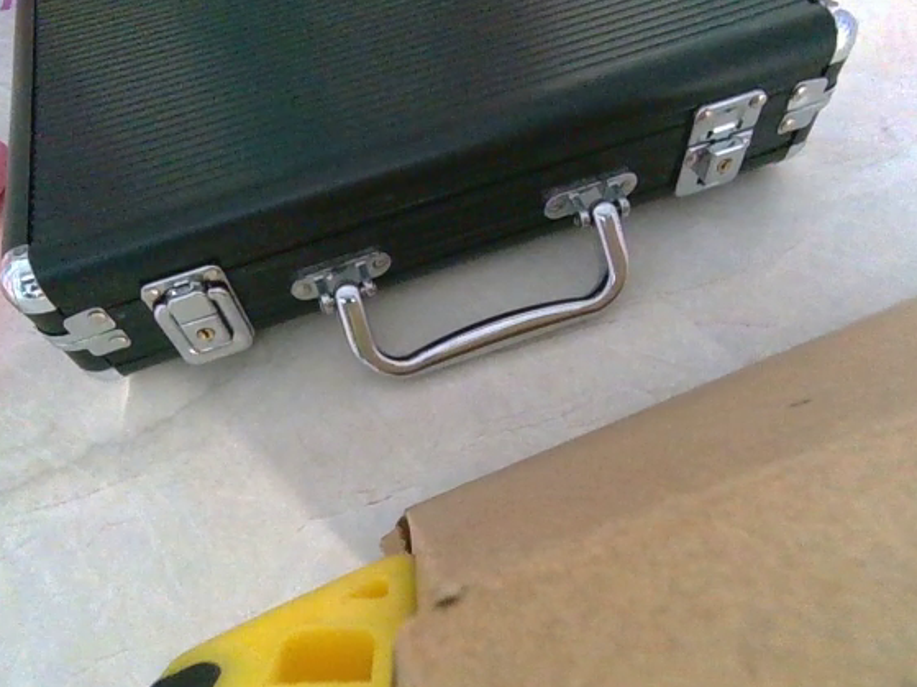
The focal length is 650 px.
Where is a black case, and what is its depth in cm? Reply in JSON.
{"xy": [237, 125], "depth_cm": 21.8}
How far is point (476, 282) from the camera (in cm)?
25.1
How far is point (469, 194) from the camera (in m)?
0.22
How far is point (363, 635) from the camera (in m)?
0.07
